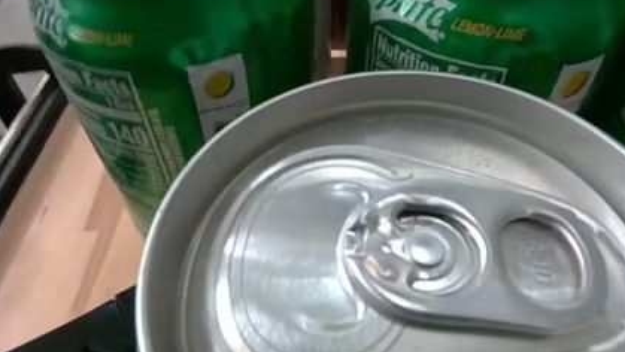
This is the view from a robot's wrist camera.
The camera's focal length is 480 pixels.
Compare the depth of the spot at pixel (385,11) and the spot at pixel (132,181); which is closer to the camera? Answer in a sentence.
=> The nearer one is the spot at pixel (385,11).
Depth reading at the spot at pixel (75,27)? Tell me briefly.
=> 9.9 centimetres from the camera.
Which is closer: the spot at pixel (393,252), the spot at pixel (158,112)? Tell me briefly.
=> Closer: the spot at pixel (393,252)
